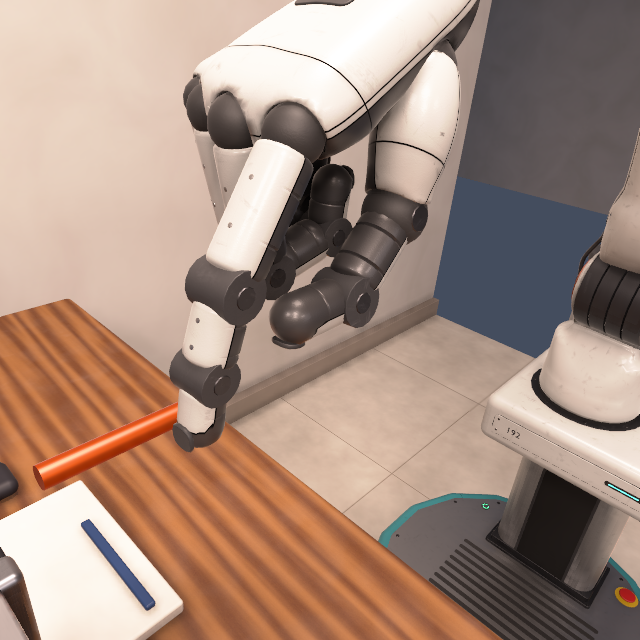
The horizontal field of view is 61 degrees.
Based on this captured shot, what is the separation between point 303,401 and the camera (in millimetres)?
2162

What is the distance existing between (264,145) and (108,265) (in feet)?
4.456

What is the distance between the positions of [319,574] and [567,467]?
0.393 meters

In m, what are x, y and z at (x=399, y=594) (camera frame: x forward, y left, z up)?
(0.625, -0.092, -0.318)

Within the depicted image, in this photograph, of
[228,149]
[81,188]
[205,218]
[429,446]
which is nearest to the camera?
[228,149]

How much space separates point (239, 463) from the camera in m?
0.790

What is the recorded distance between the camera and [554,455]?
0.786 m

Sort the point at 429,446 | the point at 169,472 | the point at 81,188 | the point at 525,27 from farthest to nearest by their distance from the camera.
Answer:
the point at 525,27 → the point at 429,446 → the point at 81,188 → the point at 169,472

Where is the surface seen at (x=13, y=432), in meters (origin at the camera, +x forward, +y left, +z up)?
(0.810, 0.459, -0.169)

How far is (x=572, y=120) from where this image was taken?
4.971 metres

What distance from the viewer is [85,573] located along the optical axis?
0.598 meters

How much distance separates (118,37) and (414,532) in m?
1.355

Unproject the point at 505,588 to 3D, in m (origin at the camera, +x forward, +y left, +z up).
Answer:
(1.196, -0.411, -0.594)

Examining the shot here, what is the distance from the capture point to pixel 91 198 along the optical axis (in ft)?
4.383

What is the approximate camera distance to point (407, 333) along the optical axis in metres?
2.721

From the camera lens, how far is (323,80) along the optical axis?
19.7cm

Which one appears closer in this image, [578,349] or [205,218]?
[578,349]

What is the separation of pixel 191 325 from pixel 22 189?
1.219m

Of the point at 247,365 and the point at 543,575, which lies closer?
the point at 543,575

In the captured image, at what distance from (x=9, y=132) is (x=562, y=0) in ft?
16.869

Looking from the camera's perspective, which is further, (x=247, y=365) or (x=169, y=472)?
(x=247, y=365)

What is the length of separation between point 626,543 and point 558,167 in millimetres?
4335

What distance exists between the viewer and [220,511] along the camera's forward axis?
0.710m
